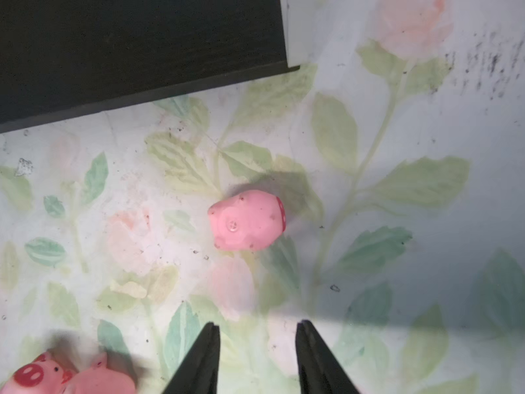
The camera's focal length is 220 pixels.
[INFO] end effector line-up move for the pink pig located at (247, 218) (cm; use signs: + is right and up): (0, 3)
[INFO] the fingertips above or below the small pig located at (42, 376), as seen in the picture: above
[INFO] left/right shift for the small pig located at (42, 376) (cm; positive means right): -14
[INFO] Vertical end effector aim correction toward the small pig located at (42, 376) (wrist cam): down
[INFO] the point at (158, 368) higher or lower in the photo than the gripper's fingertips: lower
